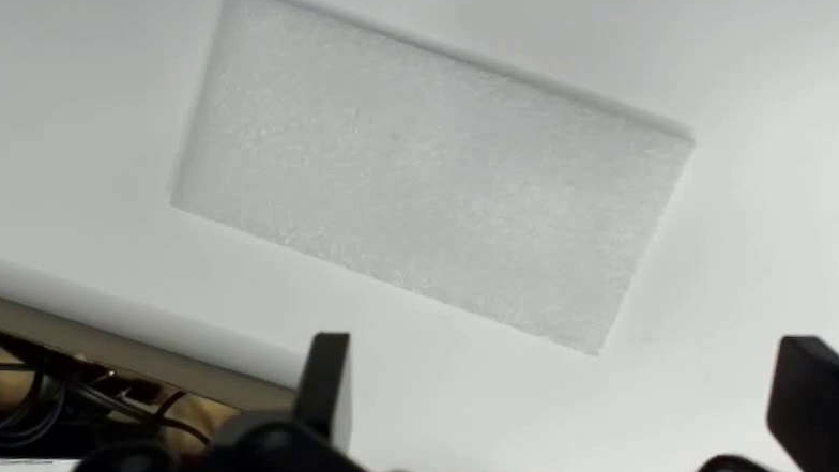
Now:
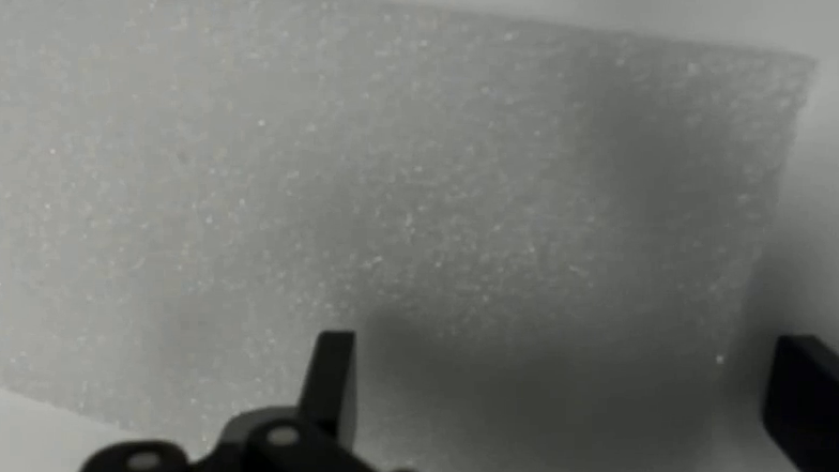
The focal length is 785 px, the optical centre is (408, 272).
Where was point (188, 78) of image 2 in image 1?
[400, 97]
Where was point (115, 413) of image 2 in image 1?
[338, 264]
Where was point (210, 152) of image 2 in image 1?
[408, 138]
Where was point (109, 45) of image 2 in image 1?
[354, 70]
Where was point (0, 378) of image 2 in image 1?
[267, 240]
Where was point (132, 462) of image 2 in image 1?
on the gripper
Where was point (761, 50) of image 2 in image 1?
[681, 134]
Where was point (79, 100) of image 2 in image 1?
[332, 97]
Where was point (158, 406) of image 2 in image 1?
[364, 262]
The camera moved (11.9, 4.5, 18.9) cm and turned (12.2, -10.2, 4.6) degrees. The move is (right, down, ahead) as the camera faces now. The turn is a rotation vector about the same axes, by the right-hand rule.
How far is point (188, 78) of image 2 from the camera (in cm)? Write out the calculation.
Match in image 1: (400, 97)
Lens distortion: small
Without the rotation = (400, 97) rotated by (-12.2, 10.2, -4.6) degrees = (533, 262)
Disparity in x = 533 - 188 = 345 px
Pixels from centre = 533 - 408 = 125 px
Depth = (focal length · move right - pixels from centre · move ahead) / disparity = (785 · 11.9 - 125 · 18.9) / 345 = (9341.5 - 2362.5) / 345 = 6979 / 345 = 20.2 cm
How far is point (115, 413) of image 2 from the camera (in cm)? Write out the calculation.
Match in image 1: (338, 264)
Lens distortion: small
Without the rotation = (338, 264) rotated by (-12.2, 10.2, -4.6) degrees = (485, 434)
Disparity in x = 485 - 115 = 370 px
Pixels from centre = 485 - 408 = 77 px
Depth = (focal length · move right - pixels from centre · move ahead) / disparity = (785 · 11.9 - 77 · 18.9) / 370 = (9341.5 - 1455.3) / 370 = 7886.2 / 370 = 21.3 cm
